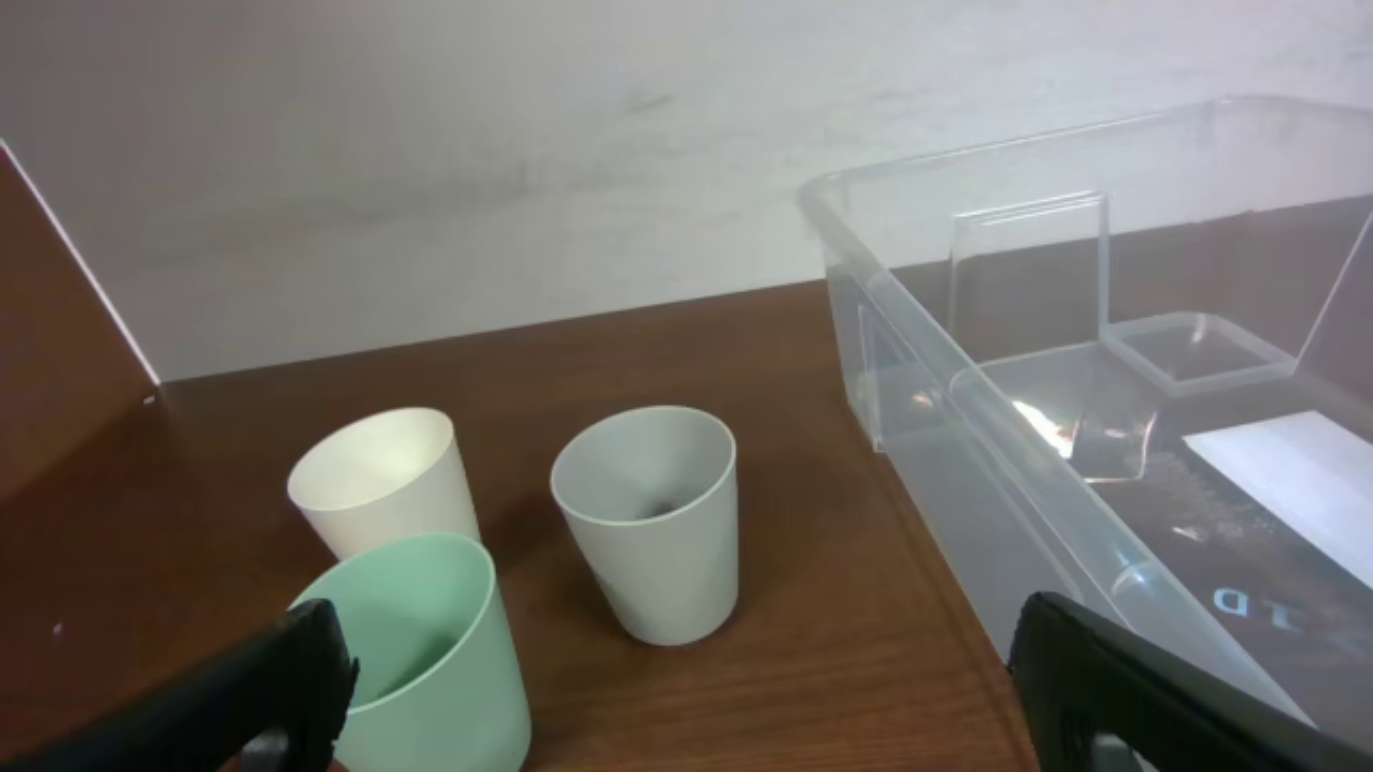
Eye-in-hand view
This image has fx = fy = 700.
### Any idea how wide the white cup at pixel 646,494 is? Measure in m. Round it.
~0.06m.

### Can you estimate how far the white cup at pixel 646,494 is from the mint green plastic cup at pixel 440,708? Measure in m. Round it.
~0.14m.

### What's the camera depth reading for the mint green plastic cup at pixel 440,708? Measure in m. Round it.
~0.21m.

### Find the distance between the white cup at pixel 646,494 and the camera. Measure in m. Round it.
~0.33m.

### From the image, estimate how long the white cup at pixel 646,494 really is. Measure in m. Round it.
~0.10m.

